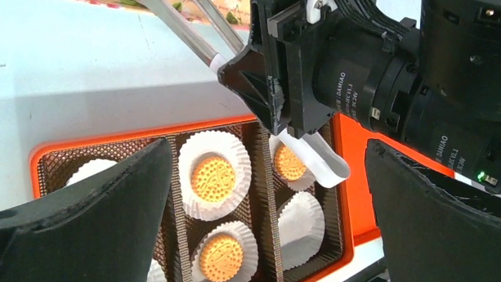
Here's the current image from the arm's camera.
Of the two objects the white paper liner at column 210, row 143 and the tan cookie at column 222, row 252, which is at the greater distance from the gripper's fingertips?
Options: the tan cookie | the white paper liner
the tan cookie
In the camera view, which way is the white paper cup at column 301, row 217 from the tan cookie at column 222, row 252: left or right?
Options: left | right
right
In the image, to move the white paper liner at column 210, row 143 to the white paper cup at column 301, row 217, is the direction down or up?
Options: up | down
down
